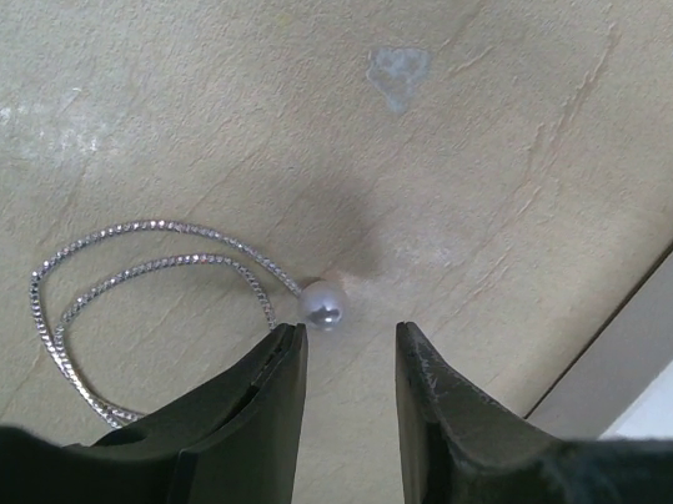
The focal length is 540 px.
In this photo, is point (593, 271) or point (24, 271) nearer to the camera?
point (24, 271)

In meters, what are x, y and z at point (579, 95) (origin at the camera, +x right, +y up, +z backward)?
(0.070, 0.045, -0.147)

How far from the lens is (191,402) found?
0.09m

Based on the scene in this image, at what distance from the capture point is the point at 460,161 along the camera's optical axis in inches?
6.00

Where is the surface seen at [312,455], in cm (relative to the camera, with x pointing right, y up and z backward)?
(-0.8, -7.4, -19.6)

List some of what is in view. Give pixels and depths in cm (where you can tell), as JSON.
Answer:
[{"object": "silvery wire bangle", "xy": [167, 260]}, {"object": "worktop", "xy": [490, 115], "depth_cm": 14.7}]

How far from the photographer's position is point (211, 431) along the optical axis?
0.250ft

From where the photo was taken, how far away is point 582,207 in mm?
163

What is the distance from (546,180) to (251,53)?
92 millimetres

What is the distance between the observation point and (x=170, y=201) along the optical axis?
14.9 centimetres

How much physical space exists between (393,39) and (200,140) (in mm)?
57

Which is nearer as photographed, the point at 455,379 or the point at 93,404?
the point at 455,379

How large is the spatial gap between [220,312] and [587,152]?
0.396ft

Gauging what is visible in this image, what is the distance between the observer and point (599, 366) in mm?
178

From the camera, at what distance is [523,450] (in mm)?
64

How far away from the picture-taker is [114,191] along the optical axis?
146 millimetres

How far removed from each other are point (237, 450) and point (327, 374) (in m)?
0.11
